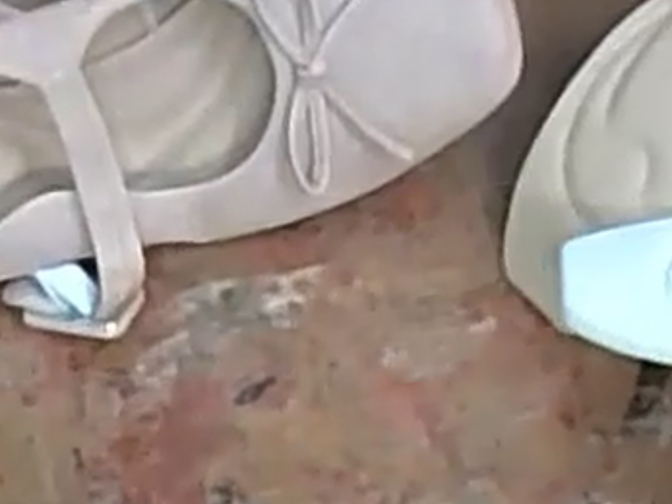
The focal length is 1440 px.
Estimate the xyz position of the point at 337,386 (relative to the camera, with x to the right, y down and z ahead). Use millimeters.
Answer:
(1, 43, 462)

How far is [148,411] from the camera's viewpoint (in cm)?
46.2

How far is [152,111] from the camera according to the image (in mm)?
481

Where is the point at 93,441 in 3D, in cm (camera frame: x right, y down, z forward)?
(-7.7, 6.0, 46.0)

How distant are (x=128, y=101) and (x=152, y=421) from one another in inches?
4.21

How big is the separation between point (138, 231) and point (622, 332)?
159 millimetres

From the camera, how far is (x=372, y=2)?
441 mm

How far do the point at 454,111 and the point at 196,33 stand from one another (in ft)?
0.290

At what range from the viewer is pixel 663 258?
43.5 cm

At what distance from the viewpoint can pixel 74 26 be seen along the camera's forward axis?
17.38 inches

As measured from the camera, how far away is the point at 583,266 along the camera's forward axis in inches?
16.65

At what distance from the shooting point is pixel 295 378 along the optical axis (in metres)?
0.463

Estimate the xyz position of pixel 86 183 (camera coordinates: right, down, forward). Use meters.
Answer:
(-0.078, -0.022, 0.453)

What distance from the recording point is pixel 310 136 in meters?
0.458

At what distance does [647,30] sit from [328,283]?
0.136 m

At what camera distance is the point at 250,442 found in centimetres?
45.4
